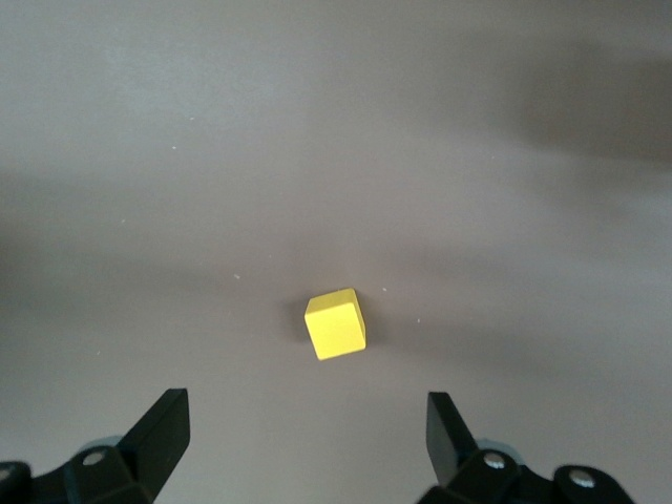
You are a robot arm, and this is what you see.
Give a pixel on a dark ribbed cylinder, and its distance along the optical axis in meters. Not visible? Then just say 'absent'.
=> absent
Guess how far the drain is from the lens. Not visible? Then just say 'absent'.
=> absent
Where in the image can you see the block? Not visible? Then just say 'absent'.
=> <336, 323>
